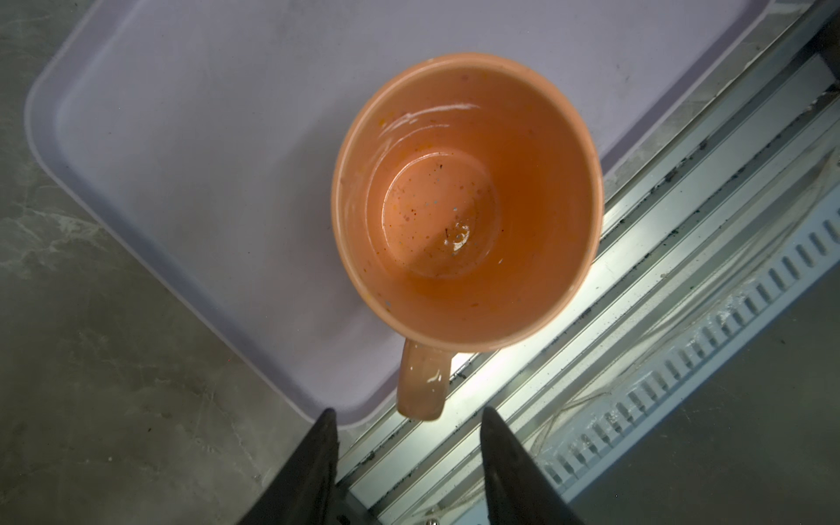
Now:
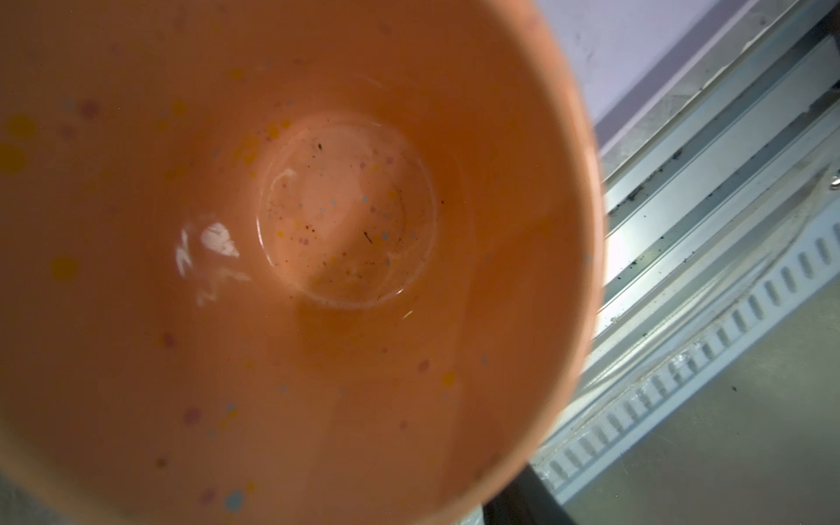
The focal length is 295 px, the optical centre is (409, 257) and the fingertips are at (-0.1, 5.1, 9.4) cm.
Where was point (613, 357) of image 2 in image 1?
[664, 310]
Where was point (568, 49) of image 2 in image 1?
[611, 75]
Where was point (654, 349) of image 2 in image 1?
[701, 302]
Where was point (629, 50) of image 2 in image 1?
[656, 73]
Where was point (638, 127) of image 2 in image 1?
[668, 124]
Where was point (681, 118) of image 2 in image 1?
[702, 118]
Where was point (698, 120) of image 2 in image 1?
[717, 119]
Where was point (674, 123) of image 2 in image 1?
[696, 121]
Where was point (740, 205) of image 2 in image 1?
[762, 182]
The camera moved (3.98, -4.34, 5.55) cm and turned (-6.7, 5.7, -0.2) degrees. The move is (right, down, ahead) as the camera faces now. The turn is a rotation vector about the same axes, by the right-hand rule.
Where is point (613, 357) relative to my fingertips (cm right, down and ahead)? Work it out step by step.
In image 1: (664, 310)
Lens distortion: small
Corrected for the turn = (664, 310) rotated by (6.7, -5.7, 0.2) degrees = (614, 273)
Disparity in y = 273 − 357 = -84 px
Pixels from centre = 273 − 257 = 16 px
Depth = (focal length × move down − pixels from centre × move ahead) / disparity = (295 × (-4.34) − 16 × 5.55) / (-84) = (-1280.3 − 88.8) / (-84) = -1369.1 / (-84) = 16.3 cm
Right of the camera ≈ 11.3 cm
Down from the camera ≈ 5.2 cm
Offset = (right, down, depth) − fingertips = (11.3, 5.2, 16.3) − (-0.1, 5.1, 9.4) = (11.4, 0.1, 6.9) cm
Between the fingers? no
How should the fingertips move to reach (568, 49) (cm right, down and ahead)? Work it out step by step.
In image 1: (611, 75)
Lens distortion: small
Corrected for the turn = (611, 75) rotated by (6.7, -5.7, 0.2) degrees = (585, 38)
Disparity in x = 585 − 568 = 17 px
Pixels from centre = 585 − 409 = 176 px
Depth = (focal length × move right − pixels from centre × move ahead) / disparity = (295 × 3.98 − 176 × 5.55) / 17 = (1174.1 − 976.8) / 17 = 197.3 / 17 = 11.6 cm
Right of the camera ≈ 6.3 cm
Down from the camera ≈ -7.6 cm
Offset = (right, down, depth) − fingertips = (6.3, -7.6, 11.6) − (-0.1, 5.1, 9.4) = (6.4, -12.7, 2.2) cm
Between the fingers? no
